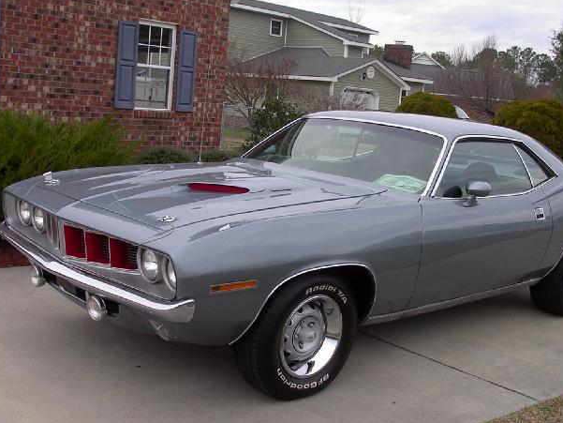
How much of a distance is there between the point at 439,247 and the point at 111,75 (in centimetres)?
770

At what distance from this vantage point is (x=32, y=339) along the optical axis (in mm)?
4775

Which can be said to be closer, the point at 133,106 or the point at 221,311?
the point at 221,311

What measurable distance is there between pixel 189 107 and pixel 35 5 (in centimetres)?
294

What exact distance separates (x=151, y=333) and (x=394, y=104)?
3225 centimetres

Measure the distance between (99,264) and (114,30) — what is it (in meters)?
7.79

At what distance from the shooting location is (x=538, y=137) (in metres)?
16.4

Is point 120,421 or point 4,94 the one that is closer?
point 120,421

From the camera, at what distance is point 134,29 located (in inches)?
441

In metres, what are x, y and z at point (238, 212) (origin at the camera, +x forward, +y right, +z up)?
(3.93, -0.22, 0.00)

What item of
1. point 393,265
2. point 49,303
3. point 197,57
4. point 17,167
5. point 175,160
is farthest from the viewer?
point 197,57

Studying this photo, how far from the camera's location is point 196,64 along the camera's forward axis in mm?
12139

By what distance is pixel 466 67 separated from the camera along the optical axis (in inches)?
1537

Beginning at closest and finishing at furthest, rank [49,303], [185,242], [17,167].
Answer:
[185,242]
[49,303]
[17,167]

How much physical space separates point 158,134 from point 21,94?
2323 millimetres

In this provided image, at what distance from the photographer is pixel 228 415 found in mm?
3924

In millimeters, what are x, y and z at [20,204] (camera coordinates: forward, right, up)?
(4725, -1615, 41)

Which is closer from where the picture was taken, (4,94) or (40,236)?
(40,236)

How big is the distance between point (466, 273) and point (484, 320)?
1.12m

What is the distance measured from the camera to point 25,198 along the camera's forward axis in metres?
4.57

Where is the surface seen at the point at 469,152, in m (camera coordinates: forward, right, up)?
(5.24, 1.32, 0.41)

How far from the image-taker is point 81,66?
10761 mm

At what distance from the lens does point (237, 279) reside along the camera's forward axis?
3.64 m
